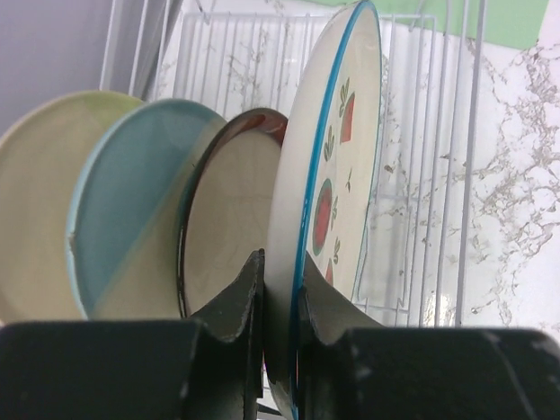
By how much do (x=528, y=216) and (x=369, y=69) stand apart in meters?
0.26

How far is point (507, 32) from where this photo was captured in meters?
0.36

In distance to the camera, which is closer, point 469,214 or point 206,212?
point 206,212

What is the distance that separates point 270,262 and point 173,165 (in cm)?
18.3

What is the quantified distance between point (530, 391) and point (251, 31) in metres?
0.44

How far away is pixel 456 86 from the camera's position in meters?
0.37

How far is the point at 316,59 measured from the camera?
4.49 inches

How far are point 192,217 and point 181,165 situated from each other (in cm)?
8.4

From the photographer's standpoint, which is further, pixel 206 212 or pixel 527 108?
pixel 527 108

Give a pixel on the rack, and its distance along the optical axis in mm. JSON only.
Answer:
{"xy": [416, 175], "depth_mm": 367}

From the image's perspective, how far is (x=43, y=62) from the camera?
338 millimetres

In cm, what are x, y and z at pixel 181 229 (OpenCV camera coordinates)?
(-5.3, 1.1, 19.1)

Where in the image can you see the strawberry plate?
[340,175]

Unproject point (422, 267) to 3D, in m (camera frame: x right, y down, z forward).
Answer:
(0.146, 0.059, 0.358)

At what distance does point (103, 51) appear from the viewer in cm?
40.2

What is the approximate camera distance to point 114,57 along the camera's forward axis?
413 millimetres

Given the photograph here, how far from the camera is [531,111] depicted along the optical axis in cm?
35.5

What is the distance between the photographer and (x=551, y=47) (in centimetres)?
35.7

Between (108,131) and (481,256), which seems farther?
(481,256)
